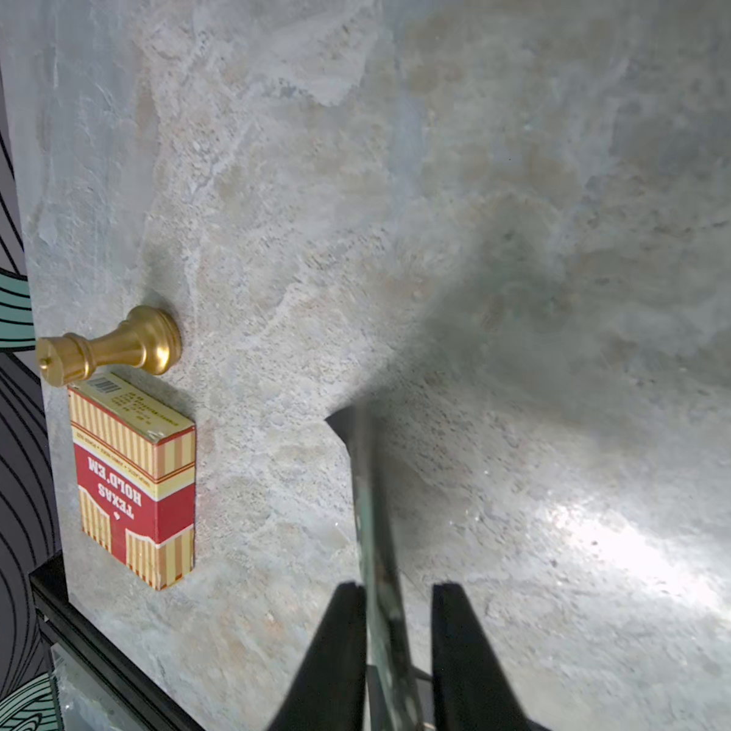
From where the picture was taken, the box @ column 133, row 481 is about 0.20m away.
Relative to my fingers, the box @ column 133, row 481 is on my left.
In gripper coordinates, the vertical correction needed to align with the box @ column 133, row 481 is 0.04m down.
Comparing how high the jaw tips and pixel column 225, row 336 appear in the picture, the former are lower.
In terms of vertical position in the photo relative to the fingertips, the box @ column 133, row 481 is further up.
